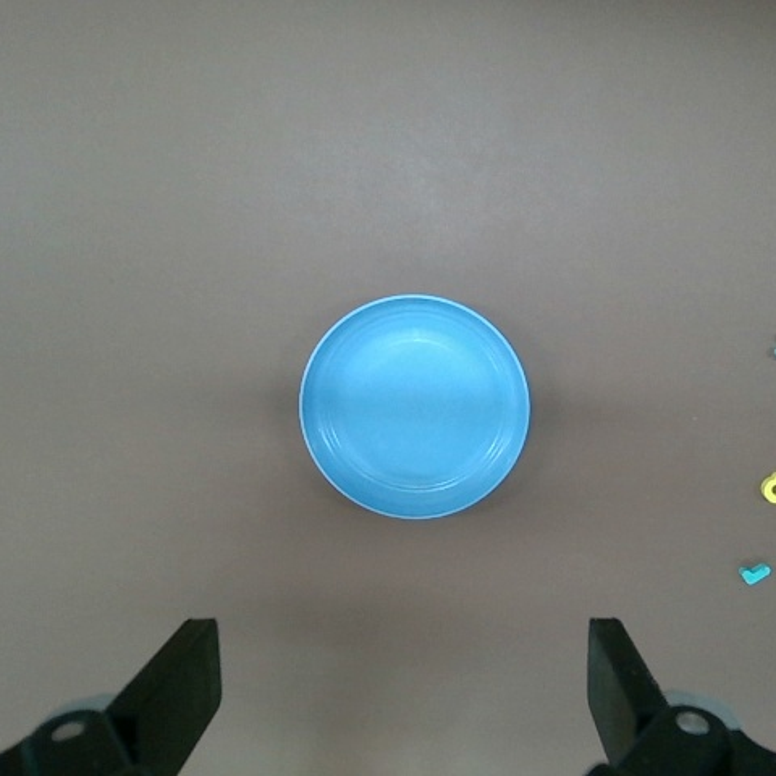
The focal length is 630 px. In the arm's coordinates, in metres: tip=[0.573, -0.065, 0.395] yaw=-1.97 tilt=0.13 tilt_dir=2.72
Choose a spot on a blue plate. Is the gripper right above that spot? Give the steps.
Blue plate: at (413, 392)
Spot straight below the gripper: (434, 367)
Gap right in the image ≈ -0.019 m
Gap up in the image ≈ -0.022 m
Image right, in the arm's axes = (cos(yaw), sin(yaw)) = (cos(-1.97), sin(-1.97)) = (-0.389, -0.921)
Image up, in the arm's axes = (-sin(yaw), cos(yaw)) = (0.921, -0.389)
Move = gap right × image right + gap up × image up = -0.019 × (-0.389, -0.921) + (-0.022) × (0.921, -0.389) = (-0.013, 0.026) m
Target = tip + move = (0.573, -0.065) + (-0.013, 0.026) = (0.560, -0.039) m
Length of the move = √((-0.013)² + 0.026²) = 0.029 m
Lined up (within 0.02 m)? 0.029 ≥ 0.02, so no
